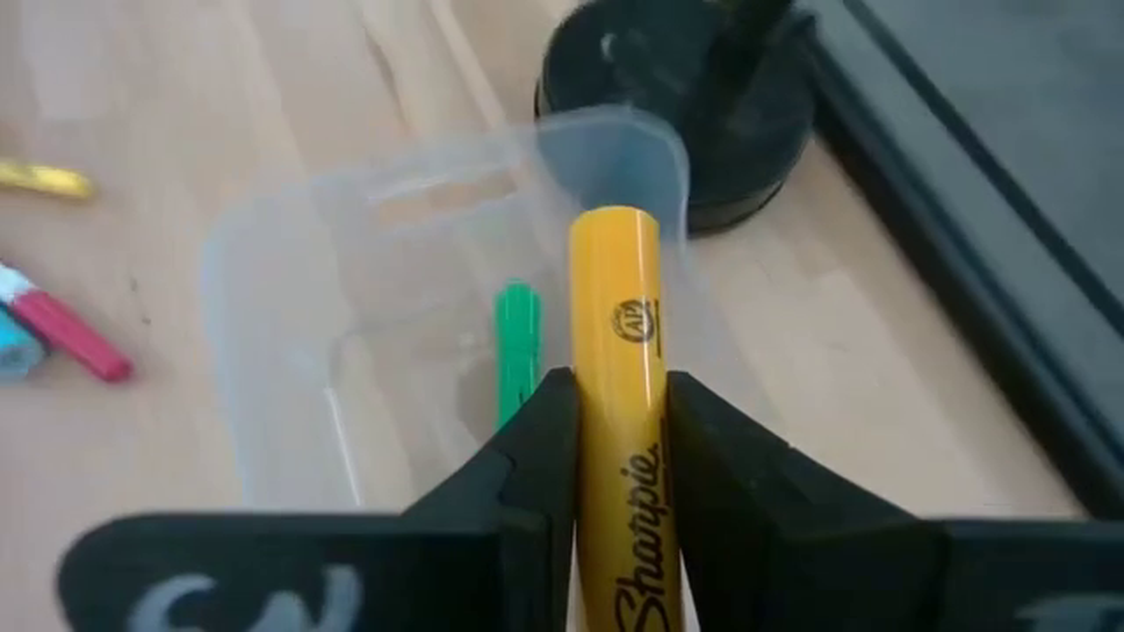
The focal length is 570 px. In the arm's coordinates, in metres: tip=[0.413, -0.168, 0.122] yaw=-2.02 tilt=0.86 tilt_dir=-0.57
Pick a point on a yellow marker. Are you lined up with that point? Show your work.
Yellow marker: at (615, 316)
Going straight down, the gripper lands at: (614, 414)
Offset right in the image ≈ -0.003 m
Offset up in the image ≈ 0.011 m
Image right, in the arm's axes = (cos(yaw), sin(yaw)) = (cos(-2.02), sin(-2.02)) = (-0.434, -0.901)
Image up, in the arm's axes = (-sin(yaw), cos(yaw)) = (0.901, -0.434)
Move = offset right * image right + offset up * image up = -0.003 * (-0.434, -0.901) + 0.011 * (0.901, -0.434) = (0.011, -0.002) m
Goal = tip + move = (0.413, -0.168) + (0.011, -0.002) = (0.424, -0.170) m
Distance to move = sqrt(0.011^2 + (-0.002)^2) = 0.011 m
Lined up (within 0.02 m)? 0.011 < 0.02, so yes
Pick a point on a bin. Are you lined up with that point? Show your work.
Bin: at (283, 264)
Going straight down, the gripper lands at: (614, 414)
Offset right in the image ≈ -0.110 m
Offset up in the image ≈ 0.094 m
Image right, in the arm's axes = (cos(yaw), sin(yaw)) = (cos(-2.02), sin(-2.02)) = (-0.434, -0.901)
Image up, in the arm's axes = (-sin(yaw), cos(yaw)) = (0.901, -0.434)
Move = offset right * image right + offset up * image up = -0.110 * (-0.434, -0.901) + 0.094 * (0.901, -0.434) = (0.132, 0.058) m
Goal = tip + move = (0.413, -0.168) + (0.132, 0.058) = (0.545, -0.110) m
Distance to move = sqrt(0.132^2 + 0.058^2) = 0.144 m
Lined up (within 0.02 m)? 0.144 >= 0.02, so no
